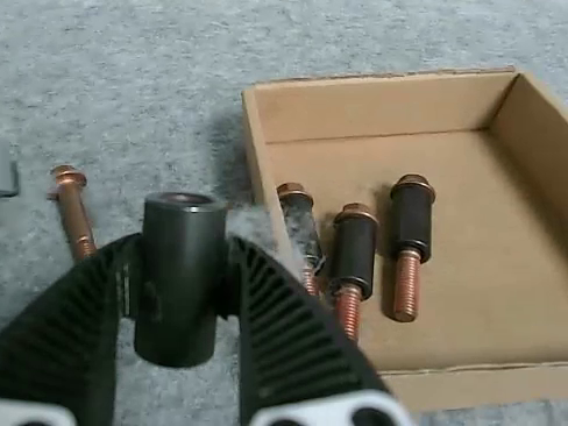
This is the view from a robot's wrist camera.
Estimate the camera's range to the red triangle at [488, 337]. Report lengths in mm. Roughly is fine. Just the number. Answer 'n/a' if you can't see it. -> n/a
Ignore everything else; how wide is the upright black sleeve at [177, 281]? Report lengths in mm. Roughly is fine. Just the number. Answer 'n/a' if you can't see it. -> 19
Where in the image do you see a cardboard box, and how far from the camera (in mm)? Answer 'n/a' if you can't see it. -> [370, 107], 283 mm
